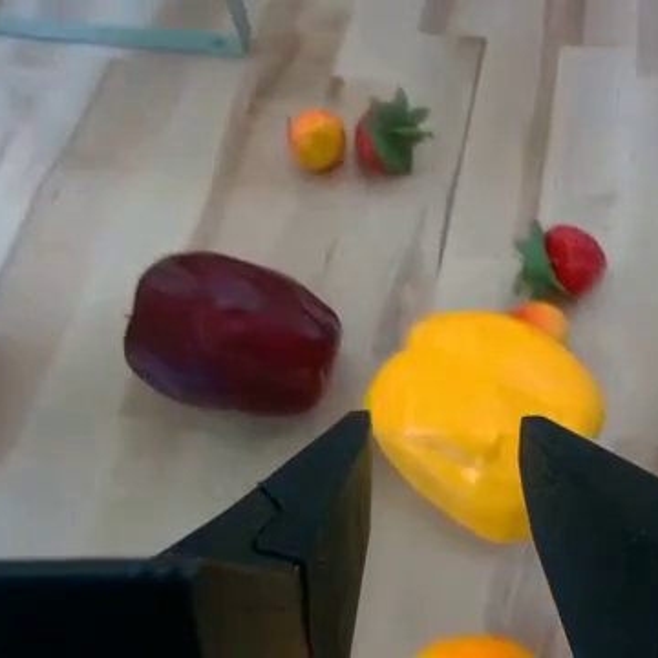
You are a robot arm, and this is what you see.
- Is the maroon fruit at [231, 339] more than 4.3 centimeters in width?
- Yes.
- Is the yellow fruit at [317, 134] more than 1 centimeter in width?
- Yes.
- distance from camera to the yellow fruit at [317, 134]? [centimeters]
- 30.1 centimeters or so.
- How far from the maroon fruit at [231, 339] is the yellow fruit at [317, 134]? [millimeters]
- My estimate is 135 millimeters.
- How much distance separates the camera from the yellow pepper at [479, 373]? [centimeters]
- 19.9 centimeters or so.
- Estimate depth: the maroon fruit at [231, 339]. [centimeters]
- Roughly 21.7 centimeters.
